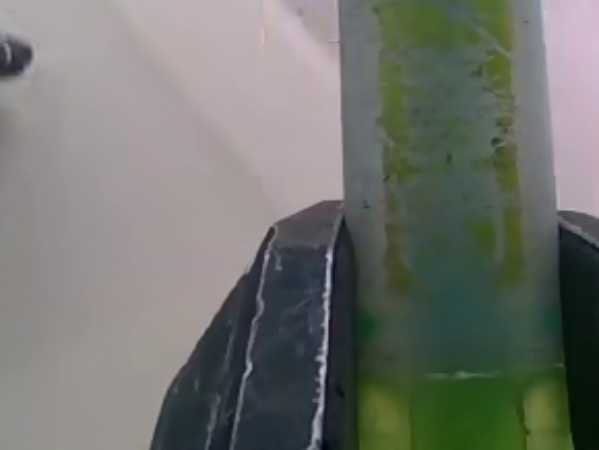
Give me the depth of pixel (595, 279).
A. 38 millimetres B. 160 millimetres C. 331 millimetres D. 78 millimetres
D.
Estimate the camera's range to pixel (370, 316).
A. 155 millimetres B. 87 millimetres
B.
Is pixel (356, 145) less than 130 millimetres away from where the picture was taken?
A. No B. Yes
B.
